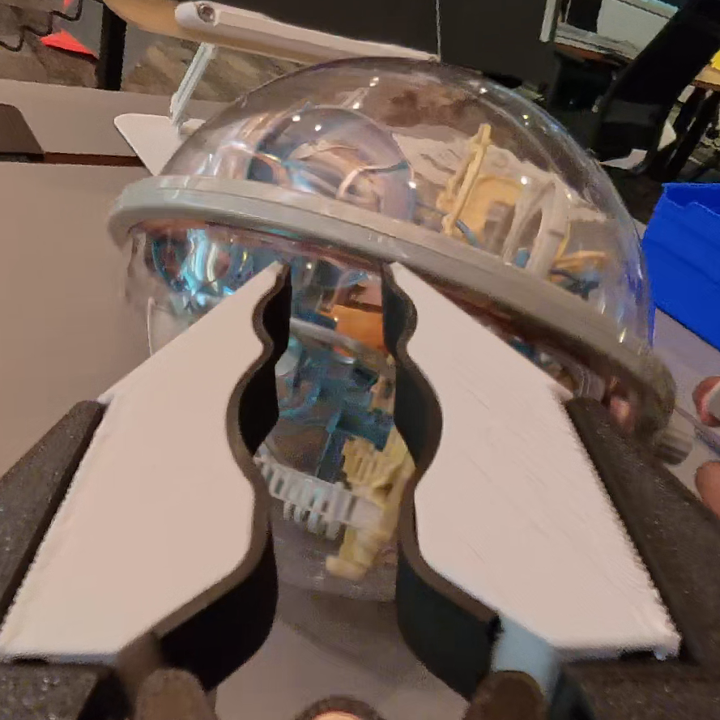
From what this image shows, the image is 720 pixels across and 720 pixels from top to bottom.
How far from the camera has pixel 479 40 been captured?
0.556 meters

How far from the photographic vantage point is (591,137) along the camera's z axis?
232.0 centimetres

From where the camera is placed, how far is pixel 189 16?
42.9 centimetres

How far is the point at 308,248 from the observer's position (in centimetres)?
15.7

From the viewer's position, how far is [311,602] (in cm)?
27.2

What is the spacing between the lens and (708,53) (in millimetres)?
2302

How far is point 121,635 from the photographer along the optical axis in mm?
65

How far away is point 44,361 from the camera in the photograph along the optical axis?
0.330m

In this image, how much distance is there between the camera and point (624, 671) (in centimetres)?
6.4
